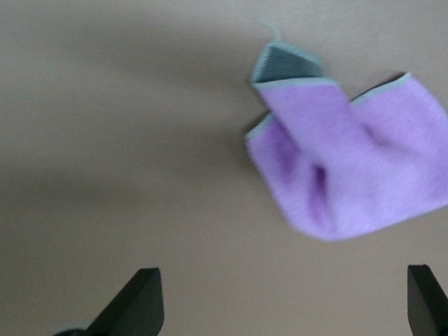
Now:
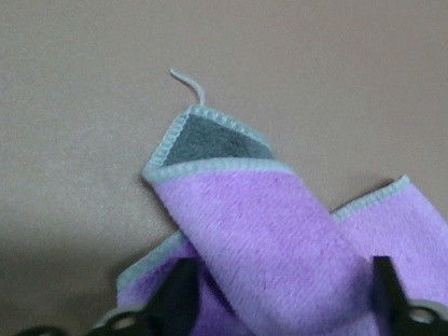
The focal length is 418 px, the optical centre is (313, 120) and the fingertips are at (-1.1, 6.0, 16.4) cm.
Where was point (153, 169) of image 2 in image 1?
[256, 82]
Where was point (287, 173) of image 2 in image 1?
[329, 85]
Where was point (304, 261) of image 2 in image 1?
[334, 134]
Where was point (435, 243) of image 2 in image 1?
[426, 113]
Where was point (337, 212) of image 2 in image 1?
[363, 95]
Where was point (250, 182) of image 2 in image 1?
[308, 92]
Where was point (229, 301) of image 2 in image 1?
[298, 147]
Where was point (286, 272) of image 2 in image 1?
[325, 138]
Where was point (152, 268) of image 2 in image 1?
[262, 129]
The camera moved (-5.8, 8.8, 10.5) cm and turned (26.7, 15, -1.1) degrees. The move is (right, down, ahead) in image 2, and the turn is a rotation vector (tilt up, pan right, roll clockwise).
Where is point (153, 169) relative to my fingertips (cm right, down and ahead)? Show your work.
Same point in image 1: (256, 82)
Lens distortion: small
With the camera's turn undone = (256, 82) rotated by (-26.7, -15, 1.1) degrees = (125, 288)
Parallax in y = 288 - 169 = 119 px
Pixels from centre = 288 - 120 = 168 px
Depth = (focal length * move down - pixels from centre * move ahead) / parallax = (418 * 8.8 - 168 * 10.5) / 119 = (3678.4 - 1764) / 119 = 1914.4 / 119 = 16.1 cm
Right of the camera = (x - centre x) * depth / focal length = (153 - 313) * 16.1 / 418 = -6.2 cm
Down from the camera = (y - centre y) * depth / focal length = (169 - 120) * 16.1 / 418 = 1.9 cm
From the fingertips = (right, down, depth) - fingertips = (-6.2, 1.9, 16.1) - (-1.1, 6.0, 16.4) = (-5.1, -4.1, -0.3) cm
Would the fingertips close on that exact spot? no
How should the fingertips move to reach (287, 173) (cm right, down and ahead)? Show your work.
Same point in image 1: (329, 85)
Lens distortion: small
With the camera's turn undone = (329, 85) rotated by (-26.7, -15, 1.1) degrees = (211, 290)
Parallax in y = 290 - 173 = 117 px
Pixels from centre = 290 - 120 = 170 px
Depth = (focal length * move down - pixels from centre * move ahead) / parallax = (418 * 8.8 - 170 * 10.5) / 117 = (3678.4 - 1785) / 117 = 1893.4 / 117 = 16.2 cm
Right of the camera = (x - centre x) * depth / focal length = (287 - 313) * 16.2 / 418 = -1.0 cm
Down from the camera = (y - centre y) * depth / focal length = (173 - 120) * 16.2 / 418 = 2.1 cm
From the fingertips = (right, down, depth) - fingertips = (-1.0, 2.1, 16.2) - (-1.1, 6.0, 16.4) = (0.1, -3.9, -0.2) cm
Would the fingertips close on that exact spot? no
